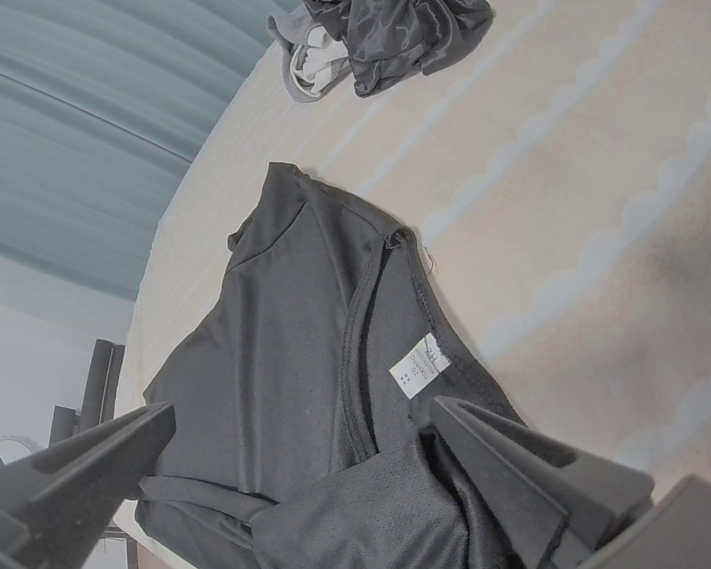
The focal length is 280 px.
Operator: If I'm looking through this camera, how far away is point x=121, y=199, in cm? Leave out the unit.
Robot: 134.9
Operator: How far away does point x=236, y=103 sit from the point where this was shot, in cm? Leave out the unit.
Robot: 84.4
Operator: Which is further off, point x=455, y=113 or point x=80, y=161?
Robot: point x=80, y=161
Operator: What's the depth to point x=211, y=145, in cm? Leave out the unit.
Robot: 89.3
